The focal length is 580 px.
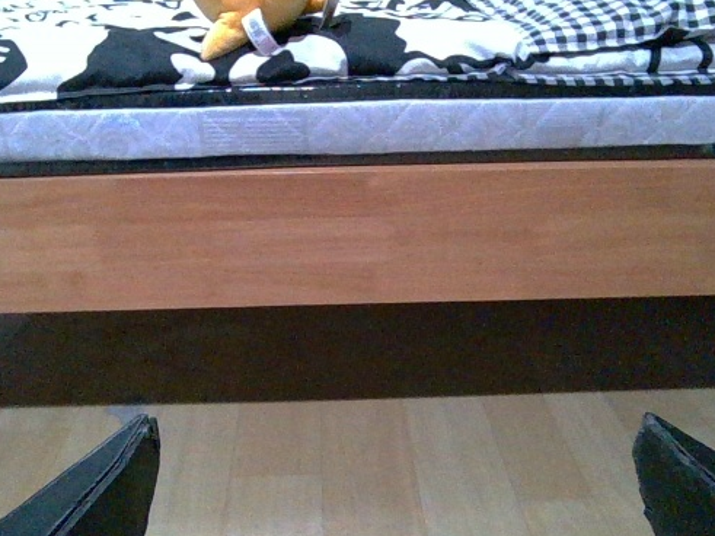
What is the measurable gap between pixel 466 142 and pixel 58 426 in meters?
0.728

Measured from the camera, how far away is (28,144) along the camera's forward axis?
0.627 m

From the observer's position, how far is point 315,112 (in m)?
0.635

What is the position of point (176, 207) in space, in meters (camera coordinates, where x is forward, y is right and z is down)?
(0.647, -0.202, -0.067)

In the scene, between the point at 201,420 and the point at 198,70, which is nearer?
the point at 198,70

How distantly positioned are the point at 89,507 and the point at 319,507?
0.722 metres

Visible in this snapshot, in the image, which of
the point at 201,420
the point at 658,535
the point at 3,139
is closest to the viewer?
the point at 658,535

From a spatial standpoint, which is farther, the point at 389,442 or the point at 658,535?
the point at 389,442

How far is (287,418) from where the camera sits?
0.891m

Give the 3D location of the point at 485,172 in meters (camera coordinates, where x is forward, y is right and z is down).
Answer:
(0.653, 0.141, -0.105)

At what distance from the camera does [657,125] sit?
672 mm

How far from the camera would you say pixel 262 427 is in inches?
34.36

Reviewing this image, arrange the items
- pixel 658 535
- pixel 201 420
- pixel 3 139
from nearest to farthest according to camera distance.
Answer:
pixel 658 535 < pixel 3 139 < pixel 201 420

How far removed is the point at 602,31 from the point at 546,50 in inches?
2.60

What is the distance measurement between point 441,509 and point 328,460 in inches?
6.80

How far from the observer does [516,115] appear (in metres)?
0.652

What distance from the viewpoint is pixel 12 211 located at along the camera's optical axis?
636mm

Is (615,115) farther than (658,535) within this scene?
Yes

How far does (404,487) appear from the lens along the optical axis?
773 mm

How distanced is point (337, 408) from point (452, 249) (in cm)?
36.1

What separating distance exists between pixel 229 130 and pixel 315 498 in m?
0.479

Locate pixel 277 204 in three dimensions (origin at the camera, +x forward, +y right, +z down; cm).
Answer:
(65.2, -9.0, -7.0)

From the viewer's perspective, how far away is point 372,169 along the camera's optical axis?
64.6 cm
